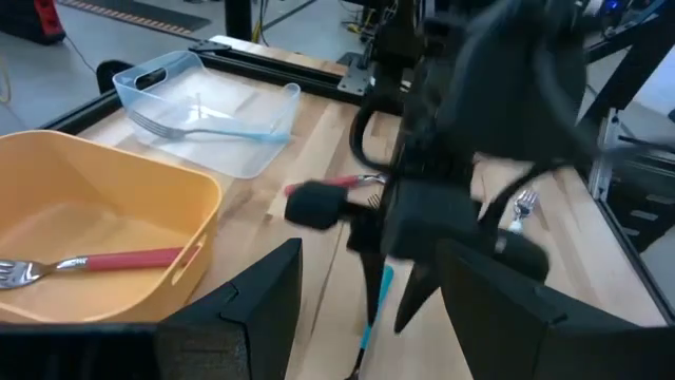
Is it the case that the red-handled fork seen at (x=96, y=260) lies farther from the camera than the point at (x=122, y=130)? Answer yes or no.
no
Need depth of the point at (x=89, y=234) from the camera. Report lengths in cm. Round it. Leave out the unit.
32
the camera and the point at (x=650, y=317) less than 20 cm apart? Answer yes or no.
no
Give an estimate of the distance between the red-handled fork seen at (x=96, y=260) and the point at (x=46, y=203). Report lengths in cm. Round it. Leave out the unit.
9
